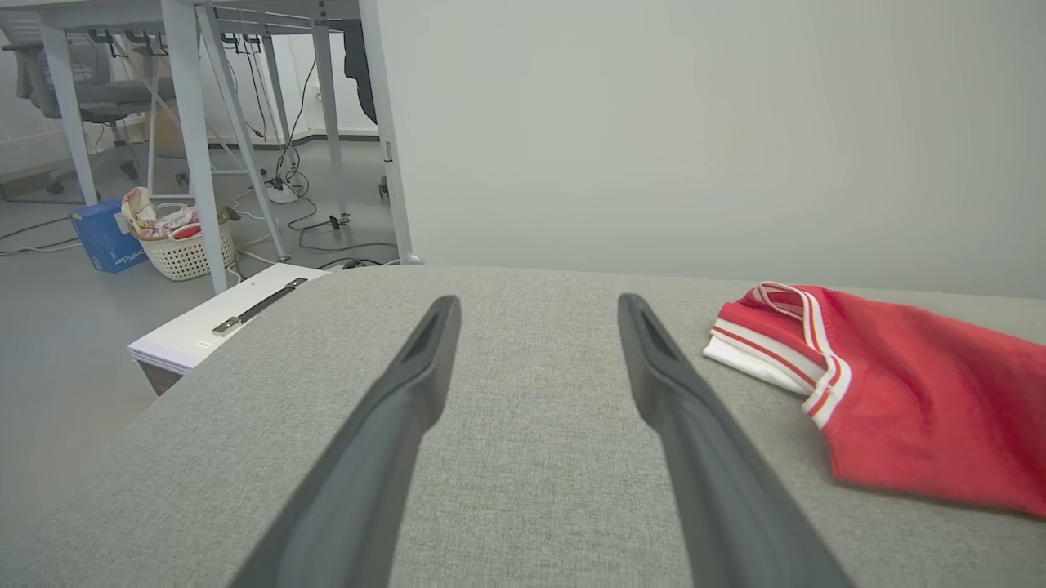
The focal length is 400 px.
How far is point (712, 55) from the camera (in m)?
0.531
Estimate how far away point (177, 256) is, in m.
1.162
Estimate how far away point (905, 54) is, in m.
0.489
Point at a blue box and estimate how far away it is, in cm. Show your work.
Position in the image: (105, 238)
Opposite edges: (94, 205), (122, 269)
Span in pixels = √((122 − 94)² + (269 − 205)²) = 70 px
Physical span ≈ 21.1 cm
Distance from the camera = focal length × physical span / span in pixels = 400 × 21.1 / 70 = 120.6 cm
